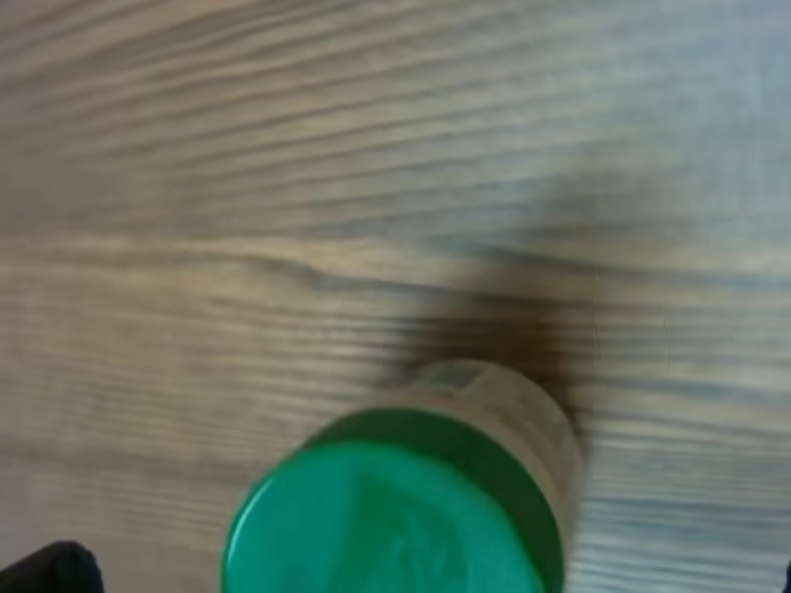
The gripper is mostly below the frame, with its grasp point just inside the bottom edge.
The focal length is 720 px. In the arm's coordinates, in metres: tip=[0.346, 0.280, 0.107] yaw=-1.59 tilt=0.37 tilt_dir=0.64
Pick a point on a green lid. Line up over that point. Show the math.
Green lid: at (392, 591)
Going straight down, the gripper lands at: (494, 484)
Error right in the image ≈ -0.017 m
Error up in the image ≈ -0.018 m
Image right, in the arm's axes = (cos(yaw), sin(yaw)) = (cos(-1.59), sin(-1.59)) = (-0.019, -1.000)
Image up, in the arm's axes = (-sin(yaw), cos(yaw)) = (1.000, -0.019)
Move = error right × image right + error up × image up = -0.017 × (-0.019, -1.000) + (-0.018) × (1.000, -0.019) = (-0.018, 0.017) m
Target = tip + move = (0.346, 0.280) + (-0.018, 0.017) = (0.328, 0.297) m
Distance to move = √((-0.018)² + 0.017²) = 0.025 m
Already lined up (within 0.02 m)? 0.025 ≥ 0.02, so no
